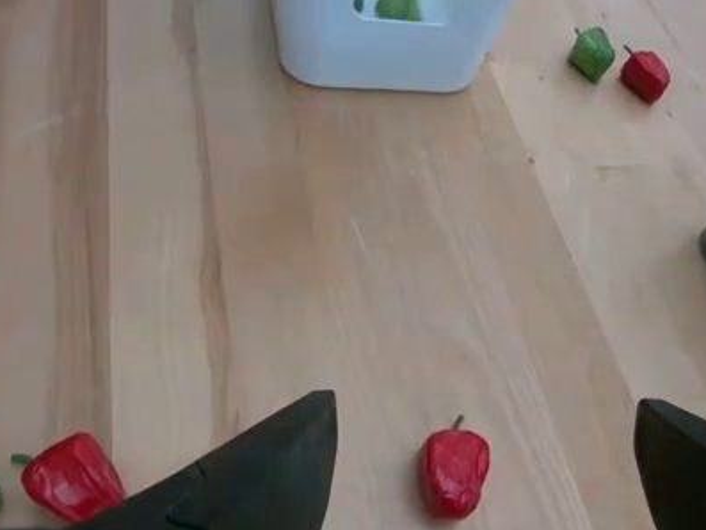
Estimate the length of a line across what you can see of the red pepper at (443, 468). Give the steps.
Real span ≈ 2.9 cm
Opposite edges: (418, 468), (489, 468)
Span in pixels = 489 - 418 = 71 px
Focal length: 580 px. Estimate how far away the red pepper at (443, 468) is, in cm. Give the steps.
Depth = focal length × real span / span in pixels = 580 × 2.9 / 71 = 23.7 cm
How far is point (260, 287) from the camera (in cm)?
27.2
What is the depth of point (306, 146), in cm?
32.2
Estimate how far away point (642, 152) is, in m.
0.395
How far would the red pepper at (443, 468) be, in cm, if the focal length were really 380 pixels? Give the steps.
Depth = focal length × real span / span in pixels = 380 × 2.9 / 71 = 15.5 cm
